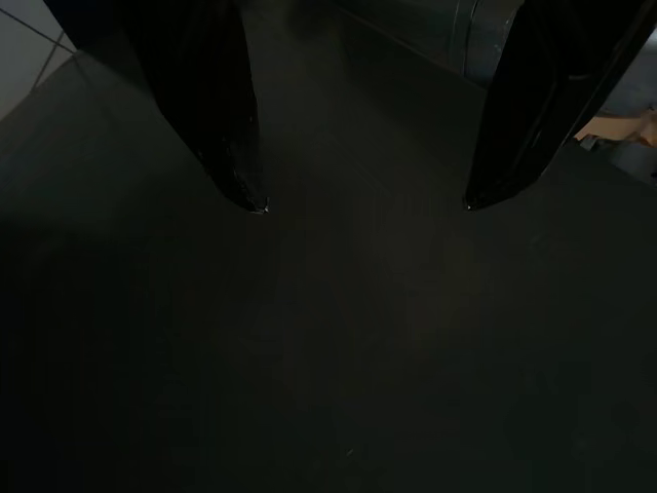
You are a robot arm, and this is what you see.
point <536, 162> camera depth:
3 inches
